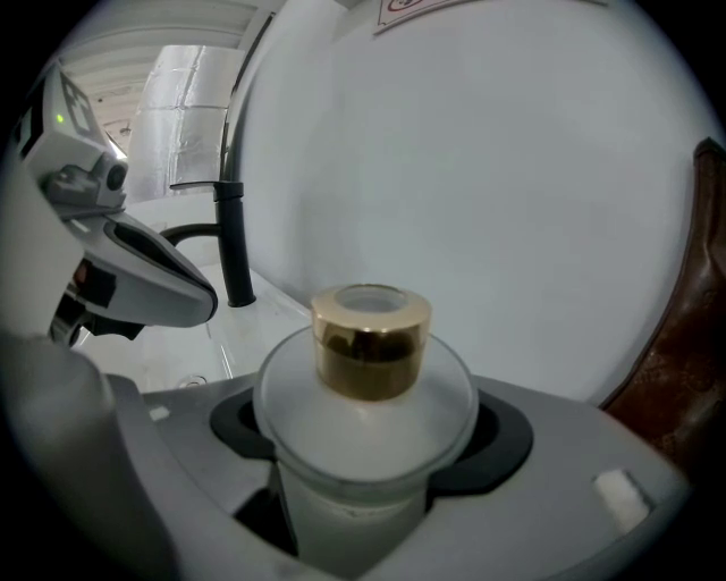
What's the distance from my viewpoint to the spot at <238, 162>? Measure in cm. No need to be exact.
It's roughly 47 cm from the lens.
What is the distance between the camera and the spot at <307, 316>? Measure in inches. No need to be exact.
The depth is 8 in.
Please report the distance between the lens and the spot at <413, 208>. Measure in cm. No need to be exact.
Looks like 12 cm.
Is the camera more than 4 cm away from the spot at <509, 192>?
Yes
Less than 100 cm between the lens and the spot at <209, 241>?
Yes
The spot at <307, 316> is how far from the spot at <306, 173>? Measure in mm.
Just about 192 mm.
